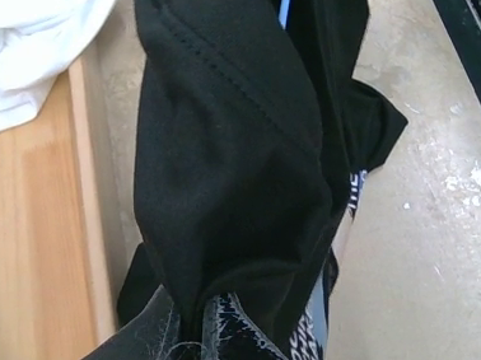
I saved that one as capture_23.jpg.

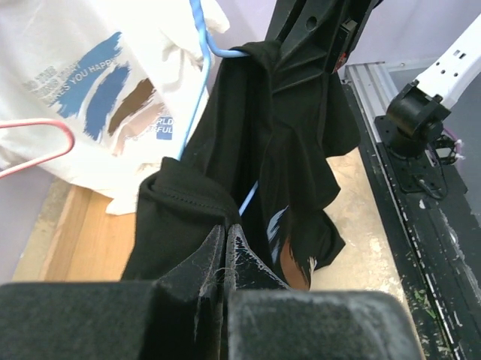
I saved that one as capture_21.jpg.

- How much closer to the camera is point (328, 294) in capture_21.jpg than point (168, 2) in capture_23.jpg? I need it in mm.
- 80 millimetres
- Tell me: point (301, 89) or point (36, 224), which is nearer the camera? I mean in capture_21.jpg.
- point (301, 89)
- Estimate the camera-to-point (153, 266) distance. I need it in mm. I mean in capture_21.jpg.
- roughly 153 millimetres
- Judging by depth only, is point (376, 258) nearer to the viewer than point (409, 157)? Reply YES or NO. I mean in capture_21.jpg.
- YES
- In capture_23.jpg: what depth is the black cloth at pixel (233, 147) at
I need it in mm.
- roughly 114 millimetres
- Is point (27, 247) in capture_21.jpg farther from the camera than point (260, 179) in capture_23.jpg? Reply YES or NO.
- YES
